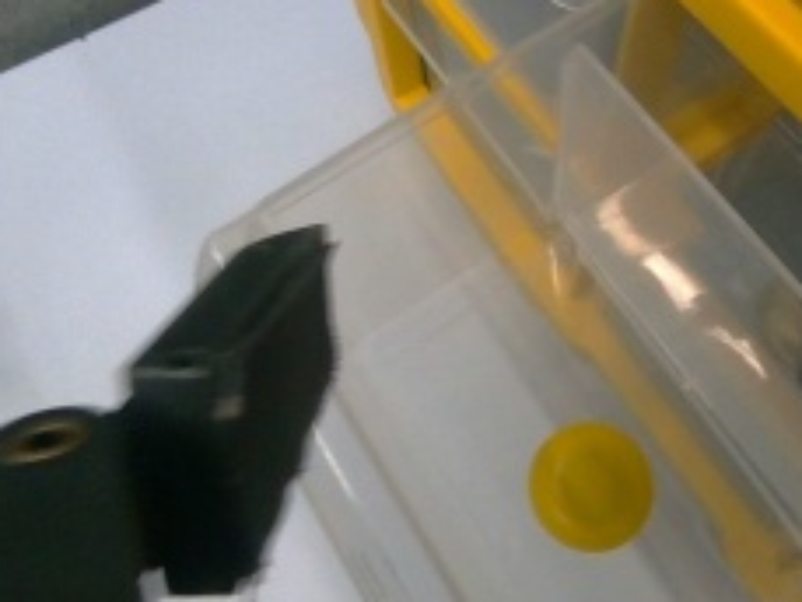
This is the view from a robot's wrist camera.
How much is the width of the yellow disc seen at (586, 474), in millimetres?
28mm.
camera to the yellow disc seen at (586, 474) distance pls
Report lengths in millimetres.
176mm.
